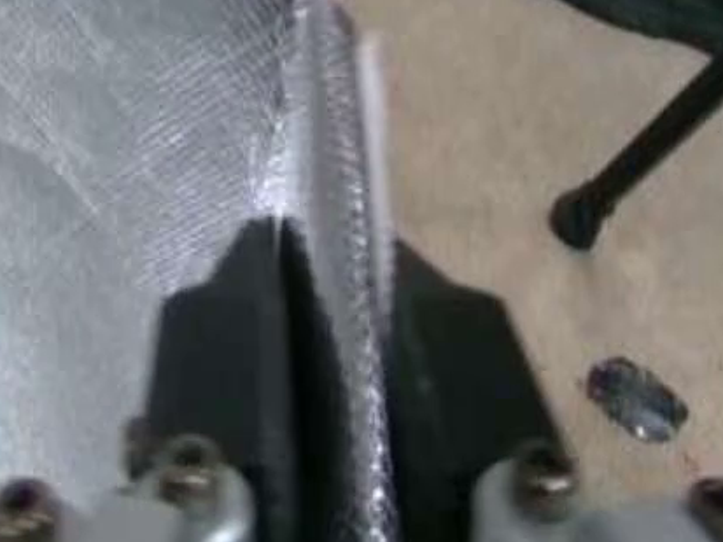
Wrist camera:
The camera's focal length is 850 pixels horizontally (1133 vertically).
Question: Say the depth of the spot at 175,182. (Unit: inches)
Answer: 6.6

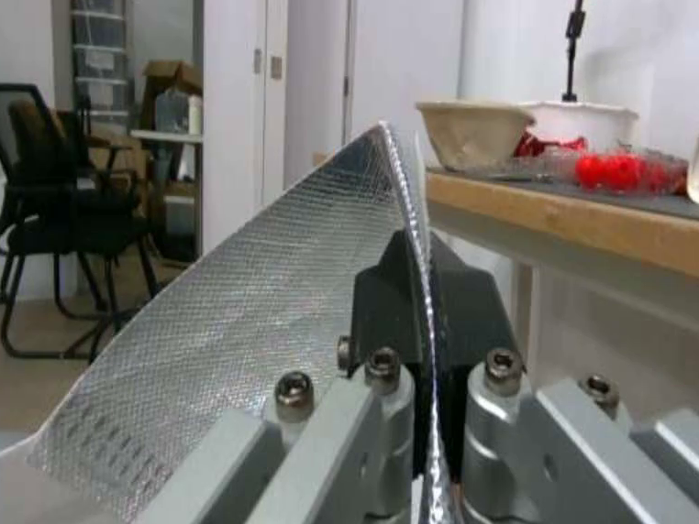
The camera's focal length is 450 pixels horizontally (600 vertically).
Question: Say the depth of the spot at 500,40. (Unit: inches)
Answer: 51.9

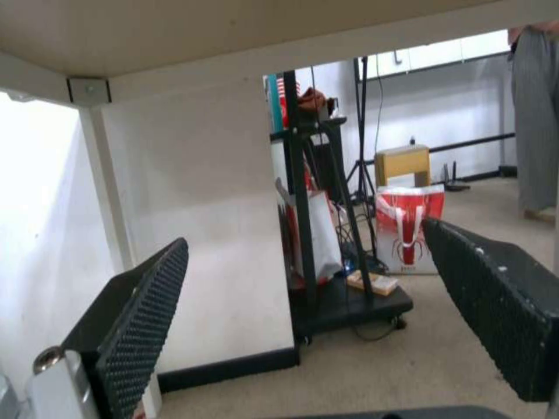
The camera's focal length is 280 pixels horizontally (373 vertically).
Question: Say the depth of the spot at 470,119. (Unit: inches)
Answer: 115.0

